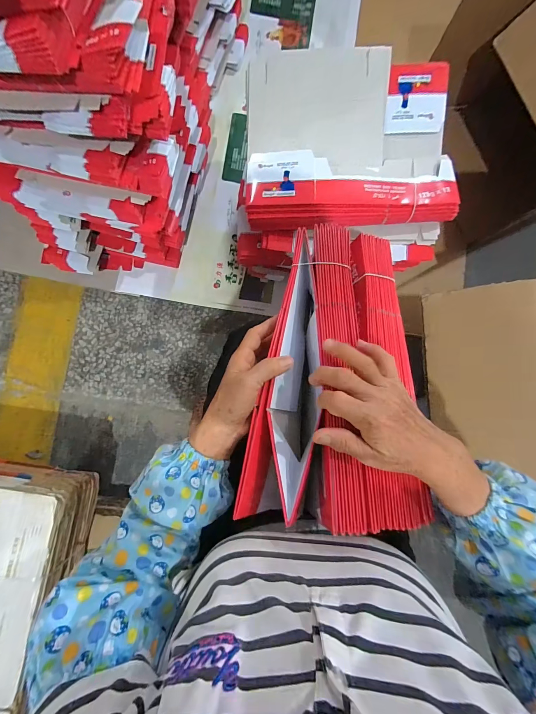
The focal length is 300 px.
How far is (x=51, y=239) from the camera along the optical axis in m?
0.664

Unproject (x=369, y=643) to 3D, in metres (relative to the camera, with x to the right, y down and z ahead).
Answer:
(0.071, 0.201, 0.208)

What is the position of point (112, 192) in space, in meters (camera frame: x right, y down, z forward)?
(-0.279, -0.295, 0.533)

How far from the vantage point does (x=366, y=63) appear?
1.676ft

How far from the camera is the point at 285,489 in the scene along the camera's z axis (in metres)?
0.301

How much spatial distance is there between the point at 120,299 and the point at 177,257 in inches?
7.29

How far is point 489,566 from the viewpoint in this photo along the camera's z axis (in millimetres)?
269

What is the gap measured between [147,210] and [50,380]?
504 mm

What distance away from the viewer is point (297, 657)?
0.200m

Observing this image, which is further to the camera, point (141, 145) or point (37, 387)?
point (37, 387)

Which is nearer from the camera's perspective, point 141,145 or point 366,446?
point 366,446

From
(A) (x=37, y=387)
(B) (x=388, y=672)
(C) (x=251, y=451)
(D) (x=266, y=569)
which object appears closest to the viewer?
(B) (x=388, y=672)

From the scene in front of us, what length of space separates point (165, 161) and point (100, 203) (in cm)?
14.2

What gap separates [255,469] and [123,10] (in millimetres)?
565

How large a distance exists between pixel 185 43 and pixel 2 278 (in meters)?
0.703

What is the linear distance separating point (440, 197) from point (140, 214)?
52.4cm

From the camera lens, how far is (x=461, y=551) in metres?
0.285

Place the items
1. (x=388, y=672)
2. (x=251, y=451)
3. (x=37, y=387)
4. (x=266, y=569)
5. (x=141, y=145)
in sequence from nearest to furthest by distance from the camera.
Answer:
(x=388, y=672)
(x=266, y=569)
(x=251, y=451)
(x=141, y=145)
(x=37, y=387)

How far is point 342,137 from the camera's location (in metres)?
0.535

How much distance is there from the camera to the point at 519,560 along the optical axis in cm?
26.4

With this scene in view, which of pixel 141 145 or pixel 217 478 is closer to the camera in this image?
pixel 217 478

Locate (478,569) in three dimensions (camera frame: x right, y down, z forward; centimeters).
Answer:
(19.3, 19.6, 27.4)

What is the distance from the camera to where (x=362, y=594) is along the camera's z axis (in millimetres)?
245
